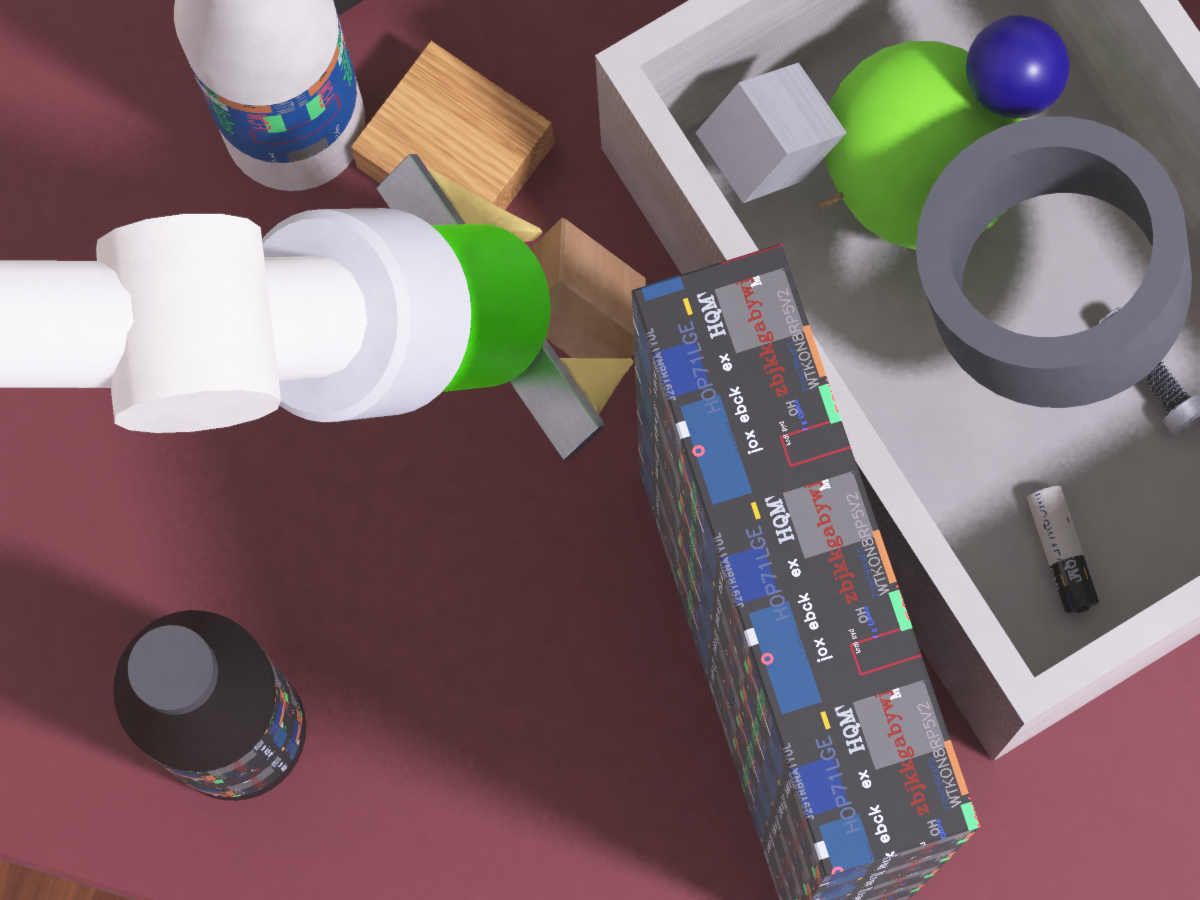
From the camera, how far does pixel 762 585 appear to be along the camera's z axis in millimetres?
1036

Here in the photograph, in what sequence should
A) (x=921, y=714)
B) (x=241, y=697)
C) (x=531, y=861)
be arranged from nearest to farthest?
(x=921, y=714) < (x=241, y=697) < (x=531, y=861)

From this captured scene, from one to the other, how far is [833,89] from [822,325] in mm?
101

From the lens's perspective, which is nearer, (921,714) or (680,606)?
(921,714)

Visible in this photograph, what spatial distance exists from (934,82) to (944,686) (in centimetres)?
24.1

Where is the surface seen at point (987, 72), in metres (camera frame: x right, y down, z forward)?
(0.148, -0.145, 1.264)

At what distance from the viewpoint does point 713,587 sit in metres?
1.112

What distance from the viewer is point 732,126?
50.97 inches

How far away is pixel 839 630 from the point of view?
103.2cm

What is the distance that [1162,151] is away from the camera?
4.380ft

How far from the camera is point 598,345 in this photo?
124.8 centimetres

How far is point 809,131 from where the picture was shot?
1.290 metres

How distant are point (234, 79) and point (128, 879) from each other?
0.324m

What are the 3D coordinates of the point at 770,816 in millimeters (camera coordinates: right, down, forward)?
(62, 133, 1194)

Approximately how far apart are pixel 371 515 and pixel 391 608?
1.55 inches

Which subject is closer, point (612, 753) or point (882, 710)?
point (882, 710)

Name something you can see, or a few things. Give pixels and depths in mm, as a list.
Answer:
- ball [1017,66]: 1259 mm

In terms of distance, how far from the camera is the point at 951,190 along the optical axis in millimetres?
1245
